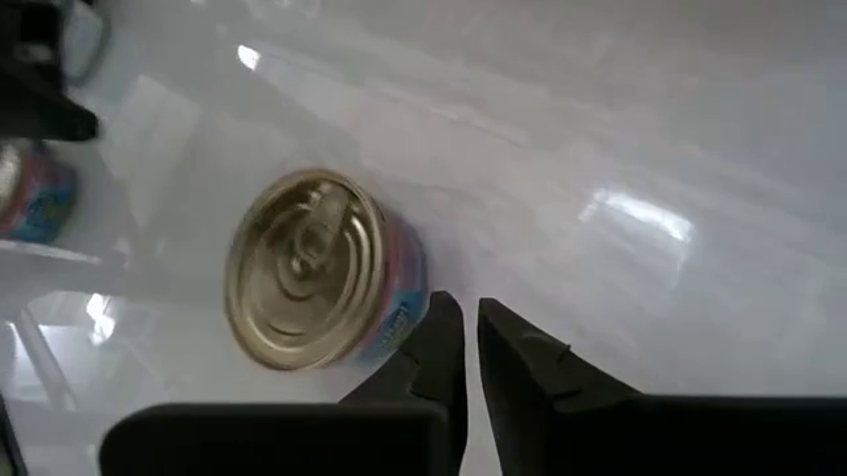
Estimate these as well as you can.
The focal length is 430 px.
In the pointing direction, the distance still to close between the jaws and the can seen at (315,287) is 57 millimeters.
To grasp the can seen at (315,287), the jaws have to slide left.
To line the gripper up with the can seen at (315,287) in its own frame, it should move 56 millimeters to the left and 22 millimeters down.
